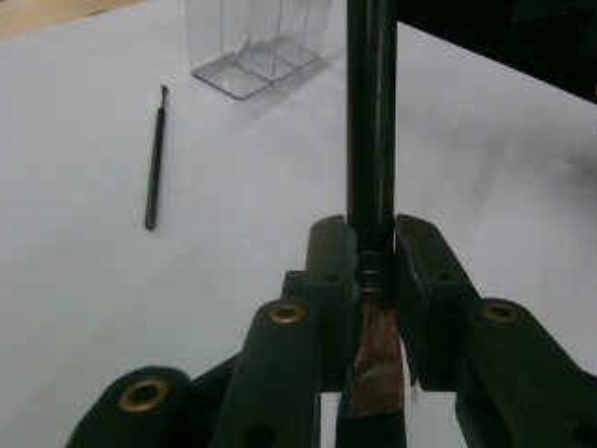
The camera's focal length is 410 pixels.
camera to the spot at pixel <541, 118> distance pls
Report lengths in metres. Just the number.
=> 0.407
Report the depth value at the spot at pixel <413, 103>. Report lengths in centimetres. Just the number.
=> 38.2
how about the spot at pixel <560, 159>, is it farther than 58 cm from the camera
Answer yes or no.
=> No
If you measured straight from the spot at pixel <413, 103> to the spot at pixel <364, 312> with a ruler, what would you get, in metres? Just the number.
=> 0.336
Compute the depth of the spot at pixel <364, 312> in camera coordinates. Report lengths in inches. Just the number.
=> 3.5
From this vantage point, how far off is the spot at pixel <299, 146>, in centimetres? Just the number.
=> 31.2
